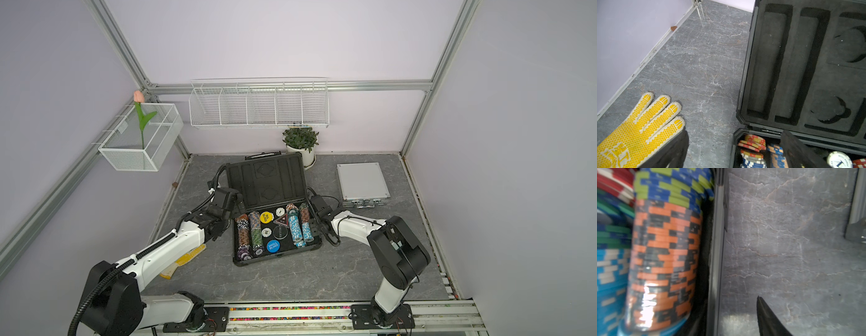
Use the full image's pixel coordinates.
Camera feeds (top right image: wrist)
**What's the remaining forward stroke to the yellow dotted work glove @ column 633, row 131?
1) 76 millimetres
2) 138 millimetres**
1

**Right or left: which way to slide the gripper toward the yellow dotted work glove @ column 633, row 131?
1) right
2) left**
2

